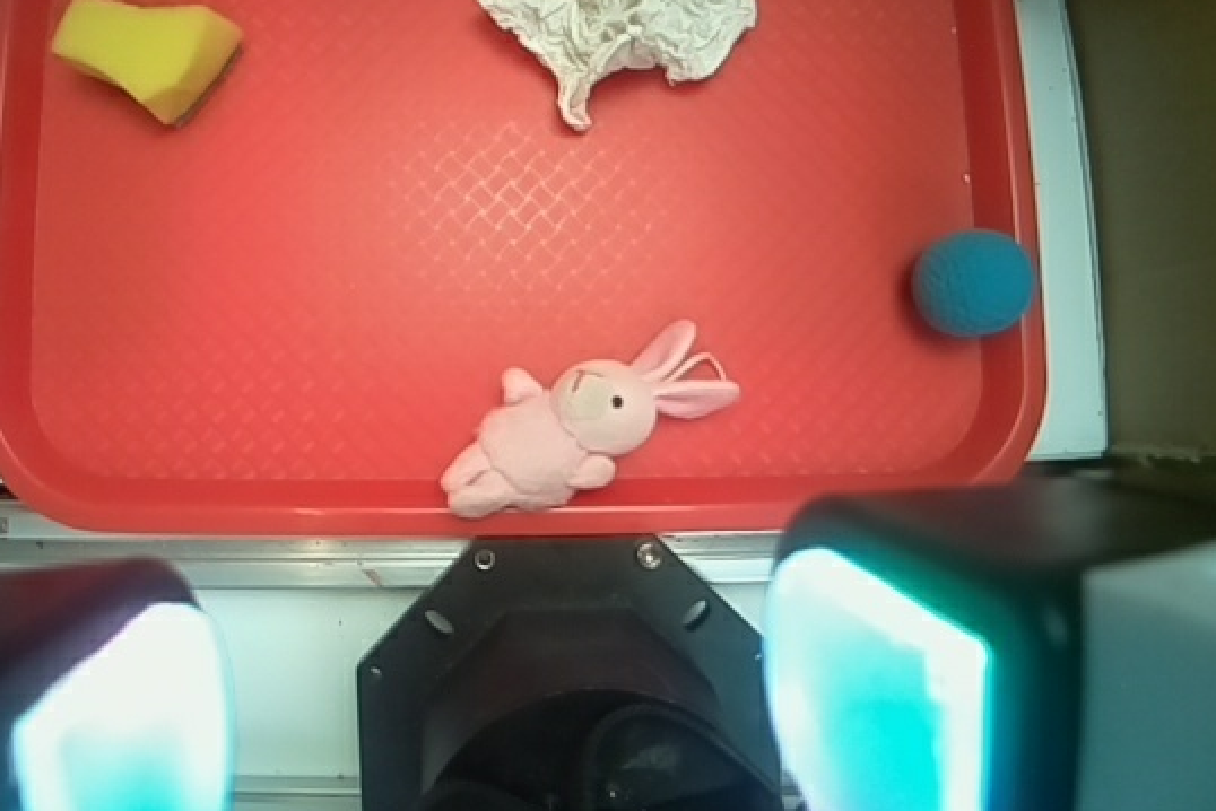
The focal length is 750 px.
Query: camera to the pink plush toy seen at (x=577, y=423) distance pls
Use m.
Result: 0.253
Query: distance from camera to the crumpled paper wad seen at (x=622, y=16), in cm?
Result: 27.4
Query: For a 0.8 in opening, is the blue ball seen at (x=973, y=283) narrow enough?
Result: No
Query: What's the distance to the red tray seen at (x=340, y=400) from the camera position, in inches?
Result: 11.1
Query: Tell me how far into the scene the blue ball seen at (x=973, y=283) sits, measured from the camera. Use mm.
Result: 264
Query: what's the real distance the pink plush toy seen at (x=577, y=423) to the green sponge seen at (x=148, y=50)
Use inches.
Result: 8.0
